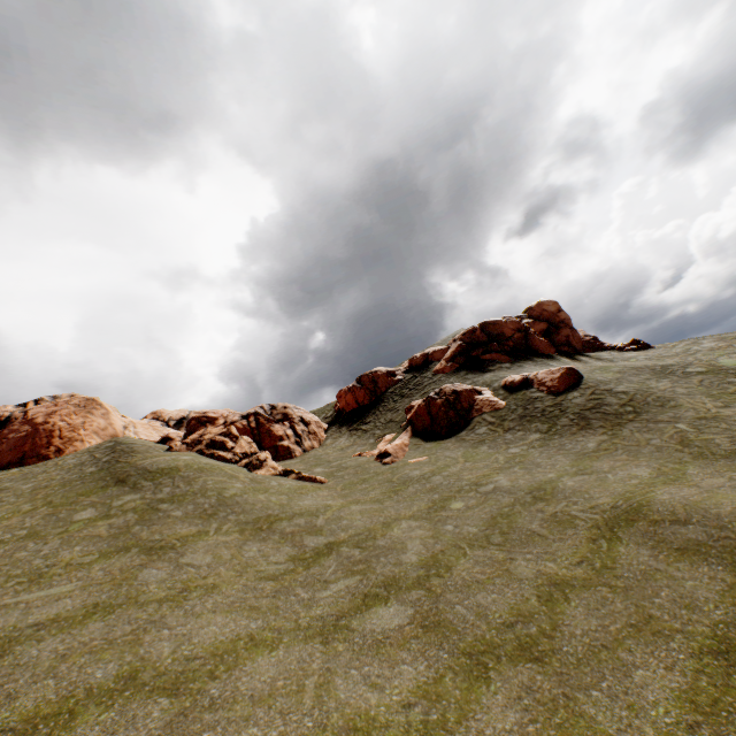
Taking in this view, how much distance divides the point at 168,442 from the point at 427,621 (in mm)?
29971

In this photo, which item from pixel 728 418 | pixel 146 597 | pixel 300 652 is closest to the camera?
pixel 300 652

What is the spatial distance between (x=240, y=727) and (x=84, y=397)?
32280 millimetres

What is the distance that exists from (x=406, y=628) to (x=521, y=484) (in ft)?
28.2

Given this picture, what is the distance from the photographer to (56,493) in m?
17.9

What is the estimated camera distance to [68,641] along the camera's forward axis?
8.48m

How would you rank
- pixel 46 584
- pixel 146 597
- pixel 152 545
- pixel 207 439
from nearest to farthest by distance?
pixel 146 597 < pixel 46 584 < pixel 152 545 < pixel 207 439

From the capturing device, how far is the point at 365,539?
13203 mm

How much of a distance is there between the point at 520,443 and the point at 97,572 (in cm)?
1940

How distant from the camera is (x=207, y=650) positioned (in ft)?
26.8

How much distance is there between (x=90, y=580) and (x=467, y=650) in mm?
10851

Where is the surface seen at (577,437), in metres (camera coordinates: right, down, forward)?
(10.92, 3.62, 19.14)

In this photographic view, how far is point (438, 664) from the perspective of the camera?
7699 mm

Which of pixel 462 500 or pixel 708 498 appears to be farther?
pixel 462 500

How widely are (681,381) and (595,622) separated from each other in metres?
19.7

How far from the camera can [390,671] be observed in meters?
7.61

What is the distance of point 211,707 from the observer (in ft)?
22.0

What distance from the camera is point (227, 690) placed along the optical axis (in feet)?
23.2

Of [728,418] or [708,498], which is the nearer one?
[708,498]

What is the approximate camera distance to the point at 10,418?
29219 mm

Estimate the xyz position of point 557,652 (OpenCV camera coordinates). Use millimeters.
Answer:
(3839, 5777, 7469)

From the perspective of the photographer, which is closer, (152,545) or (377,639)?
(377,639)

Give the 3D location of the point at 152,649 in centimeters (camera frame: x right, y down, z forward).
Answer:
(-478, 623, 816)
